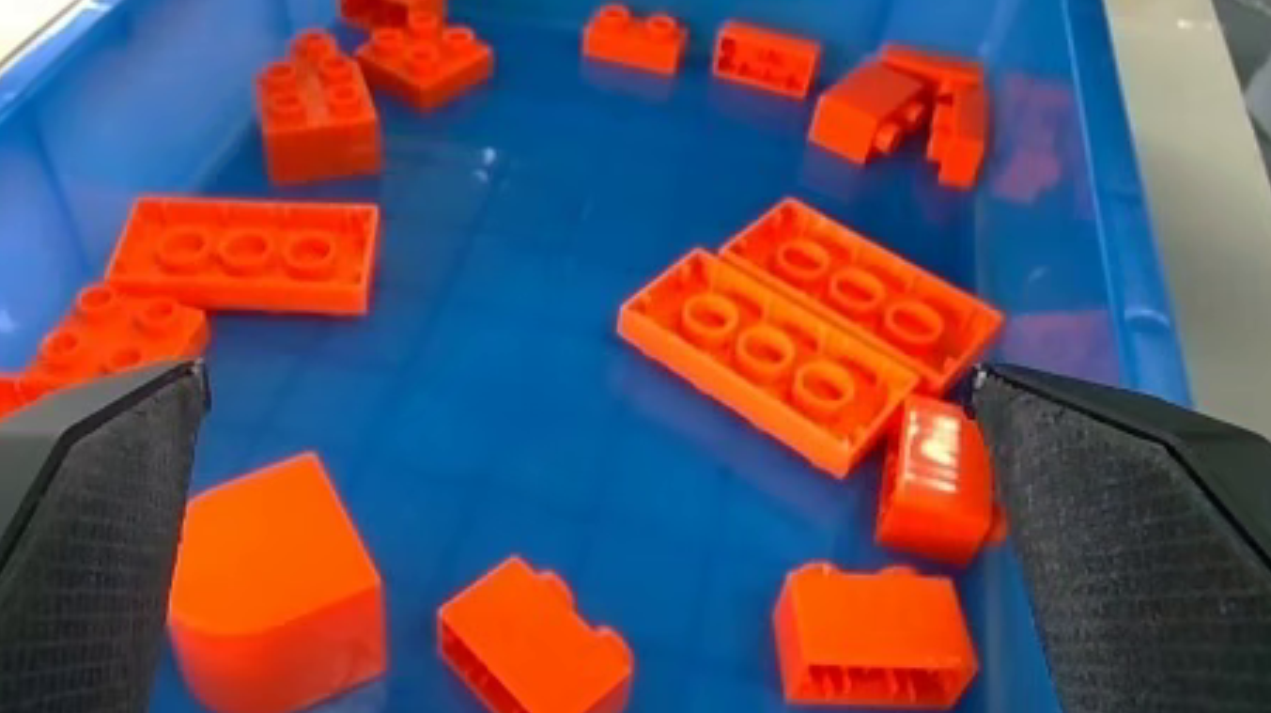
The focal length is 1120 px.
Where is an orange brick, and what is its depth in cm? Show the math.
Position in the image: (742, 339)
Edges: (657, 281), (883, 429)
Size in pixels = √((883 − 657)² + (429 − 281)²) = 270 px
Physical size ≈ 5.9 cm
Depth = focal length × physical size / size in pixels = 1120 × 5.9 / 270 = 24.5 cm
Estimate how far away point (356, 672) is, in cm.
18.9
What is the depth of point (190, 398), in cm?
9.7
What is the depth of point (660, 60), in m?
0.331
